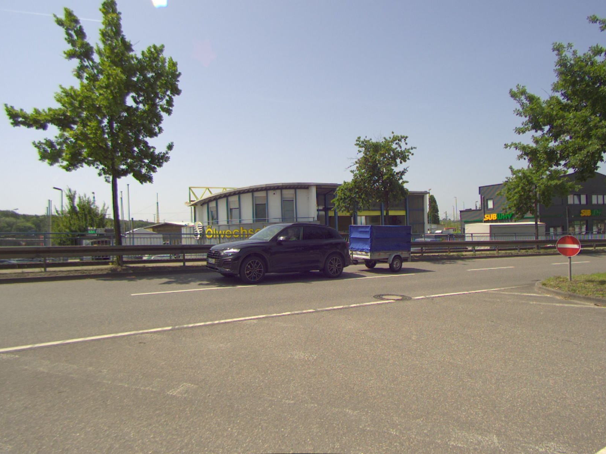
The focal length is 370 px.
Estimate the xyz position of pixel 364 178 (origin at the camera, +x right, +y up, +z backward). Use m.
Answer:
(2.94, 2.22, -17.77)

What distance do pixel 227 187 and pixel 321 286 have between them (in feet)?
73.6

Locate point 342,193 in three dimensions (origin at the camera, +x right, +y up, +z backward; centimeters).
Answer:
(194, 154, -1819)

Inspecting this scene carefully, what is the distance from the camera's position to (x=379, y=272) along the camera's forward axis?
12846mm

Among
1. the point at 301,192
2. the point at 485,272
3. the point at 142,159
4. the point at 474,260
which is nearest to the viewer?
the point at 142,159

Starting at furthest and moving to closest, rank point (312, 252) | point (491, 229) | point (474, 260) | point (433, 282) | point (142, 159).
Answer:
point (491, 229) → point (474, 260) → point (142, 159) → point (312, 252) → point (433, 282)

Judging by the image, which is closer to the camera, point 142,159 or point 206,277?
point 206,277

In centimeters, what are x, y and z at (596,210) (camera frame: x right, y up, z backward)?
(3505, 194, -4448)

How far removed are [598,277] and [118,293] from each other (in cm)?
1273

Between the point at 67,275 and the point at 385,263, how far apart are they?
433 inches

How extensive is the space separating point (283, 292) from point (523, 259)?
14.1m

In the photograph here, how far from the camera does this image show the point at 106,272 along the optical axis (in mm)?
10926

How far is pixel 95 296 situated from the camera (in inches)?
303

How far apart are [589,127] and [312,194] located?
23055 millimetres

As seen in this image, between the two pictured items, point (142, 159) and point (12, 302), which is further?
point (142, 159)

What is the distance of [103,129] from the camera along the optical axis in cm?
1264

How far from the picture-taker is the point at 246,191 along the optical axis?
30764 mm

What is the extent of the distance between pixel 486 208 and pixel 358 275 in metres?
39.5

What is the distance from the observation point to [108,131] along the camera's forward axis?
11.5 meters

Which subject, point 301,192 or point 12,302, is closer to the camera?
point 12,302

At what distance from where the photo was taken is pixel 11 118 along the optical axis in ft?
35.0

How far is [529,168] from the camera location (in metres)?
24.6

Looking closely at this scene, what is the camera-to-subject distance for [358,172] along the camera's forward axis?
59.5ft
